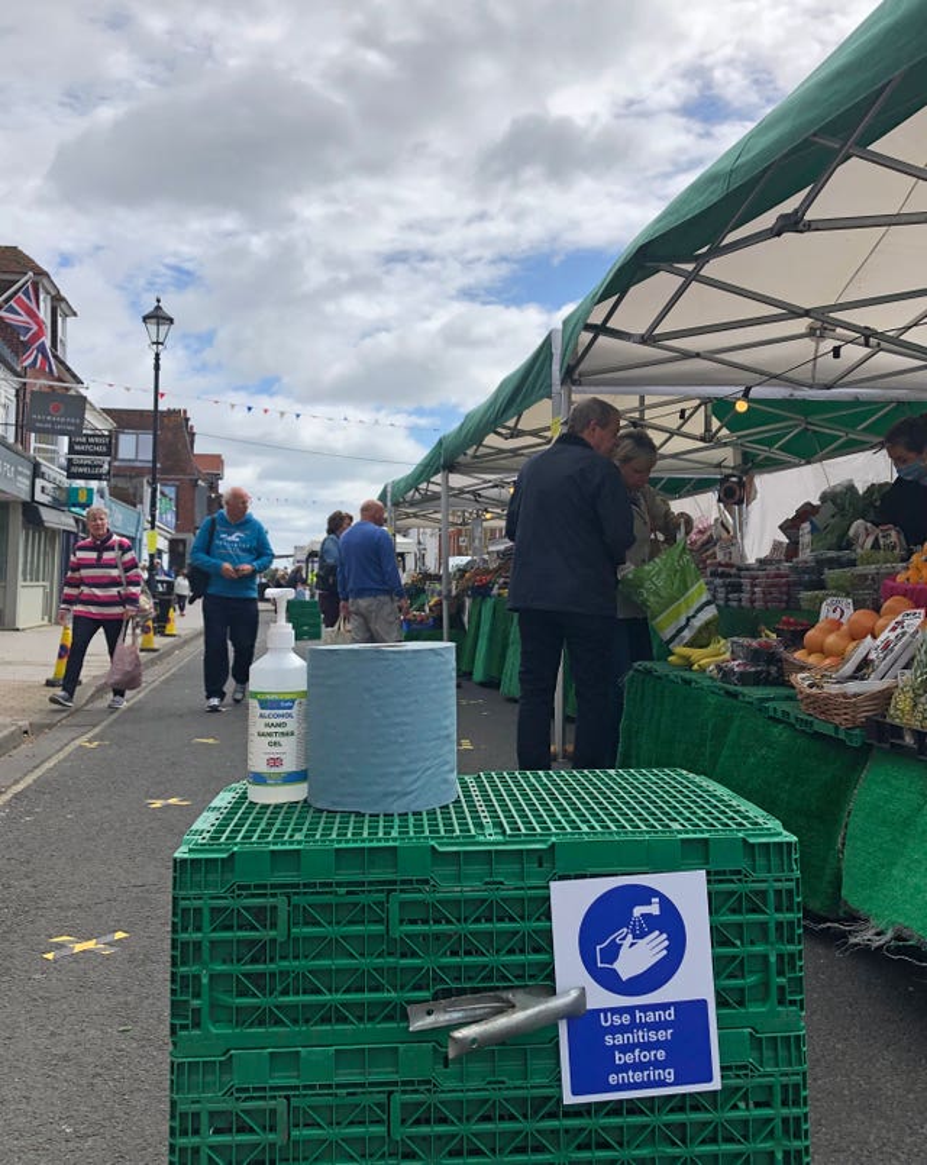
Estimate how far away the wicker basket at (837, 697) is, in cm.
343.0
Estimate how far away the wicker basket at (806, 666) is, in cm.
437.5
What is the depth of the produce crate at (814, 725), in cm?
376.7
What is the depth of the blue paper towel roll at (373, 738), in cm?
194.7
